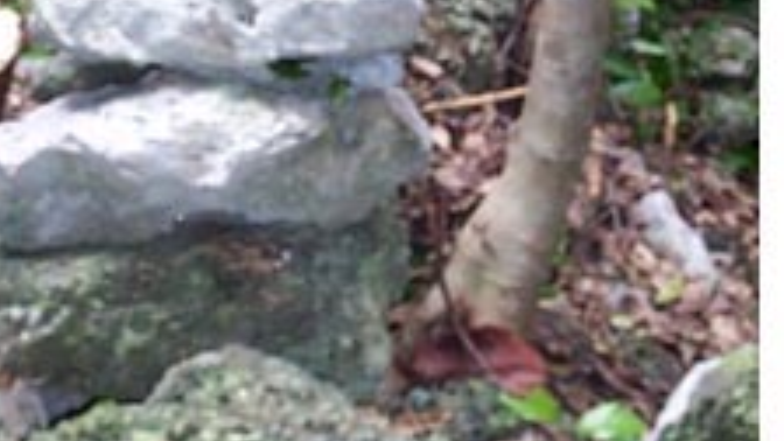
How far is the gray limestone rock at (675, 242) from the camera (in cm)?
416.8
